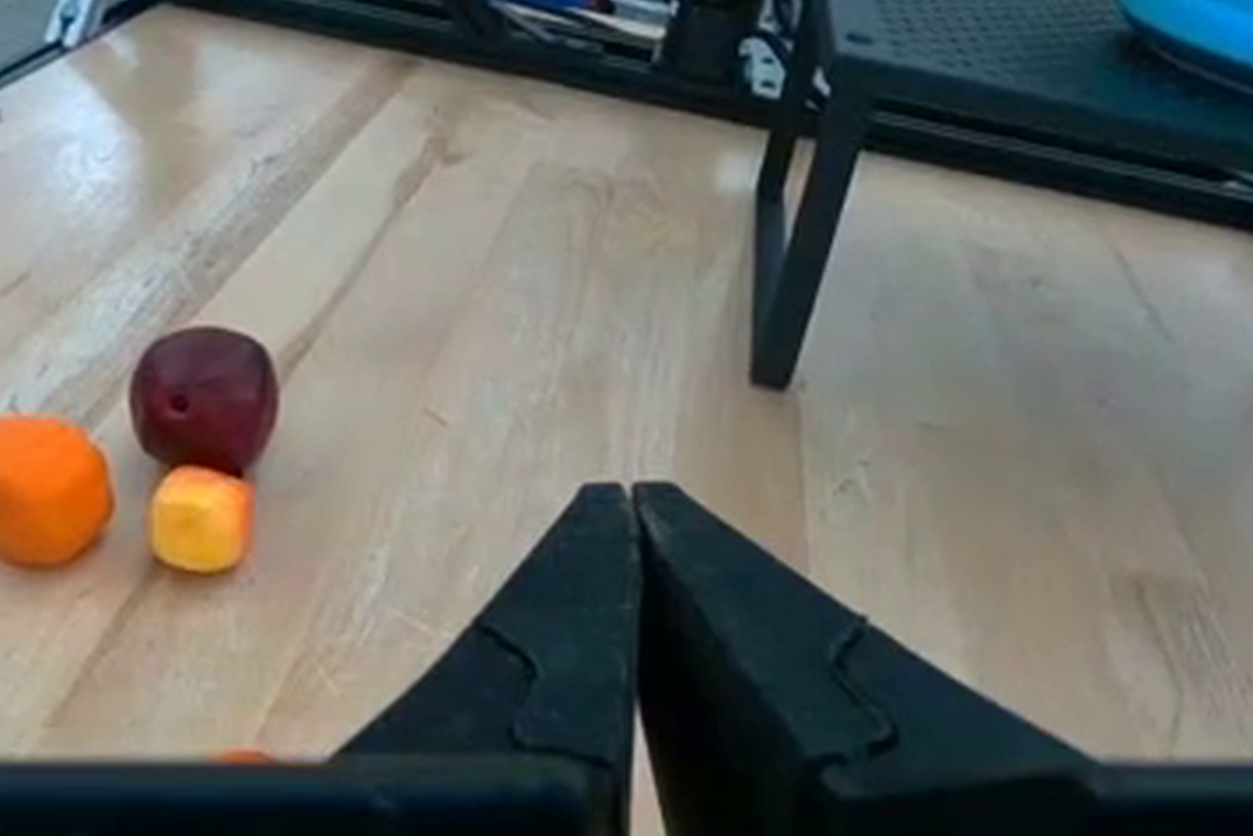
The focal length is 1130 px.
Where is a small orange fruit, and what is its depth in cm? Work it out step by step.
Pixel: (29, 463)
Endpoints: (36, 418), (36, 564)
Apparent span = 564 − 418 = 146 px
Physical span ≈ 4.0 cm
Distance = focal length × physical span ÷ apparent span = 1130 × 4.0 ÷ 146 = 31.0 cm
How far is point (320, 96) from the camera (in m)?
0.656
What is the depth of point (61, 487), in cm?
30.4
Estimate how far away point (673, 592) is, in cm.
8.3
